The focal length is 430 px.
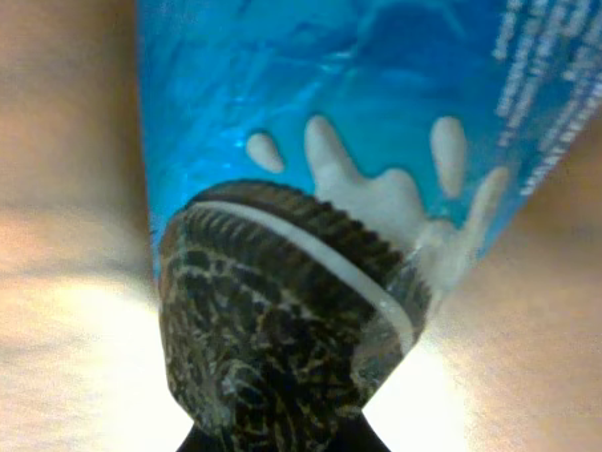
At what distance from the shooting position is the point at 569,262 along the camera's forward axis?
0.094m

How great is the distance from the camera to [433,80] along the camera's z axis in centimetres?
6.7

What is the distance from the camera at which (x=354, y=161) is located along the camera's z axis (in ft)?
0.217

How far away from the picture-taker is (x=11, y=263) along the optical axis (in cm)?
8.8

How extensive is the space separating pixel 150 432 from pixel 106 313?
0.121 ft

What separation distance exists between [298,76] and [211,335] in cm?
4.2

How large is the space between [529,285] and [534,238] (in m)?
0.011

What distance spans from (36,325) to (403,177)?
86 mm

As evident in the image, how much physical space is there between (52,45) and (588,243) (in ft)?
0.360

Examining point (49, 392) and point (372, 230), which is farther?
point (49, 392)

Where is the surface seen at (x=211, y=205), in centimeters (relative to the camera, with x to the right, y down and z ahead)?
(-1.5, -0.3, 6.9)

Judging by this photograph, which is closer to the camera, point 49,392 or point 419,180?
point 419,180

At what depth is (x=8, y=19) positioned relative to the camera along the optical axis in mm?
70

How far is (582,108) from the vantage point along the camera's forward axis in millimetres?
81

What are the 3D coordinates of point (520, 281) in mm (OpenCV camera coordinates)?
(46, 12, 95)

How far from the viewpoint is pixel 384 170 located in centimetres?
6.7

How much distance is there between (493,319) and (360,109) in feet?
0.198

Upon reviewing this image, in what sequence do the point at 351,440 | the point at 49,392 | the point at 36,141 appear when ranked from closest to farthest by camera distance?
the point at 351,440, the point at 36,141, the point at 49,392

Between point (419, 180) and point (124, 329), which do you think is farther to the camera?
point (124, 329)

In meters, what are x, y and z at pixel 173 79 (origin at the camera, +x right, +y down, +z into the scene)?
(-0.021, -0.025, 0.071)

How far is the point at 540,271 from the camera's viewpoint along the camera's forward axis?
0.094 metres

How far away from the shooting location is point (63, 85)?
0.245 feet

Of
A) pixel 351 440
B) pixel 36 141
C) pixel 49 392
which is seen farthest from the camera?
pixel 49 392
